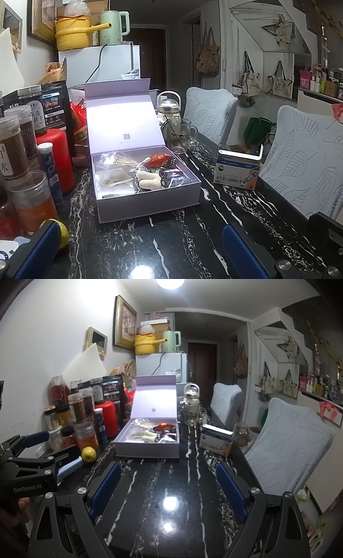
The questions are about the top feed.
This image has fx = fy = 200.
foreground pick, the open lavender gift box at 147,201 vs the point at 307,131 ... the open lavender gift box at 147,201
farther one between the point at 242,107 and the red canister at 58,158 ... the point at 242,107
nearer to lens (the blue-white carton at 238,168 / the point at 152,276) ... the point at 152,276
